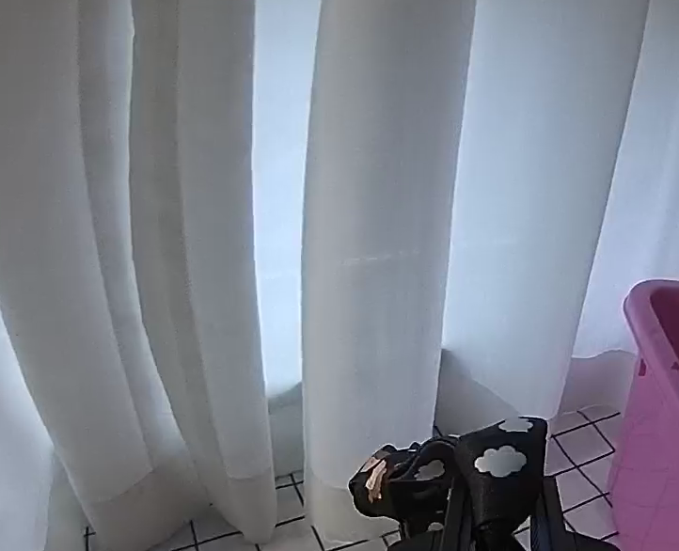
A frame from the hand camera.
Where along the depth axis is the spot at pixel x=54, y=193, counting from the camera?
It's about 0.272 m away.
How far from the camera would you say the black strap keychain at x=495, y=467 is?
Its depth is about 0.107 m.
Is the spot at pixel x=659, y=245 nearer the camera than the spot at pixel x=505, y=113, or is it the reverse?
The closer one is the spot at pixel x=505, y=113.
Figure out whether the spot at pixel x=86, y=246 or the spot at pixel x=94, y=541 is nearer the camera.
It looks like the spot at pixel x=86, y=246 is nearer.
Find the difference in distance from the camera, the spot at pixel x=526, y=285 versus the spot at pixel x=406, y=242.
The spot at pixel x=526, y=285 is 0.090 m farther back.
